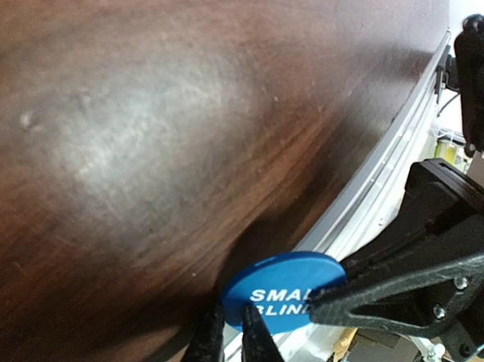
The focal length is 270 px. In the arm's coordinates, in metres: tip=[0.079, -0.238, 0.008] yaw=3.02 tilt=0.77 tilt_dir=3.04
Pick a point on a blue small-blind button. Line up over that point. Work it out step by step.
Blue small-blind button: pixel (284, 287)
Going straight down, the gripper lands at: (233, 316)
Gap right in the image ≈ 0.014 m
Gap up in the image ≈ 0.015 m
Image right, in the arm's axes = (cos(yaw), sin(yaw)) = (cos(3.02), sin(3.02)) = (-0.993, 0.121)
Image up, in the arm's axes = (-sin(yaw), cos(yaw)) = (-0.121, -0.993)
Move = gap right · image right + gap up · image up = 0.014 · (-0.993, 0.121) + 0.015 · (-0.121, -0.993) = (-0.016, -0.013) m
Goal = tip + move = (0.079, -0.238) + (-0.016, -0.013) = (0.063, -0.251) m
Length of the move = √((-0.016)² + (-0.013)²) = 0.021 m
Lined up to begin with (within 0.02 m)? 0.021 ≥ 0.02, so no
